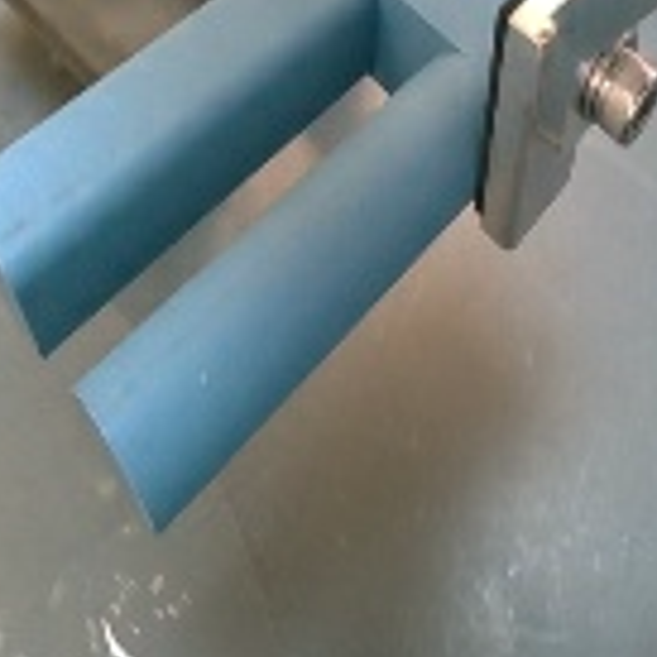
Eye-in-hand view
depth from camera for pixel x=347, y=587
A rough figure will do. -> 219 millimeters
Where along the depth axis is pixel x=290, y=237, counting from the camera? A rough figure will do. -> 114 millimeters
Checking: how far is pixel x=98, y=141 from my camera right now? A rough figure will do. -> 120 millimeters
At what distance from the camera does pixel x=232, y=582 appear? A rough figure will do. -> 221 millimeters
